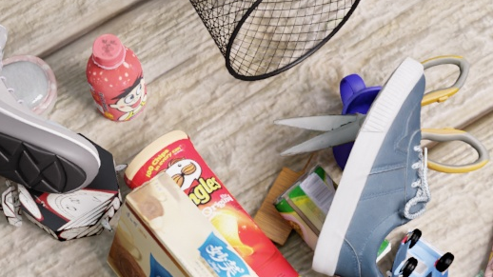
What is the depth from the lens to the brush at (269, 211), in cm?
98.0
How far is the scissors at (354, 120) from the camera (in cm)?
91.4
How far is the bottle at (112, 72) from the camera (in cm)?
95.5
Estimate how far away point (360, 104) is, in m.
0.926
